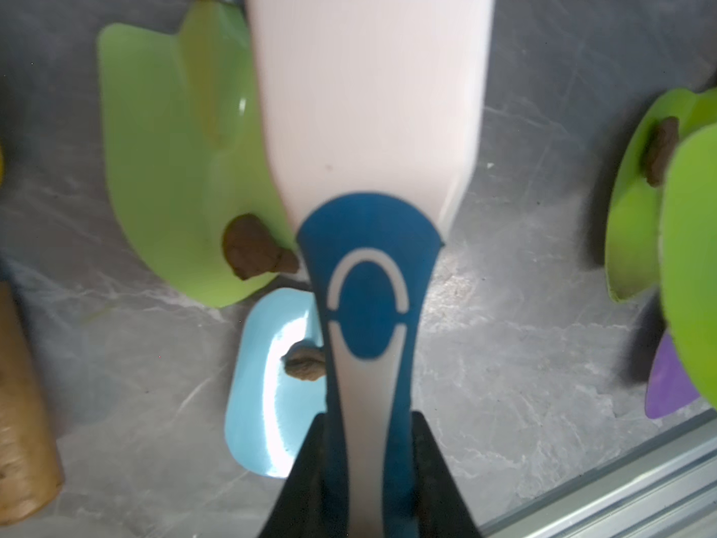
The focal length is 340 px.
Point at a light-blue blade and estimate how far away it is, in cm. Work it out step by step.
Pixel: (264, 404)
Edges: (262, 476), (299, 290)
Size in pixels = sqrt((299 - 262)^2 + (476 - 290)^2) = 190 px
Physical size ≈ 8.4 cm
Depth = focal length * physical size / size in pixels = 340 * 8.4 / 190 = 15.0 cm
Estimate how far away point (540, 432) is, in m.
0.205
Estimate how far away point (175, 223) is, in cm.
13.4
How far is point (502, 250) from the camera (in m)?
0.170
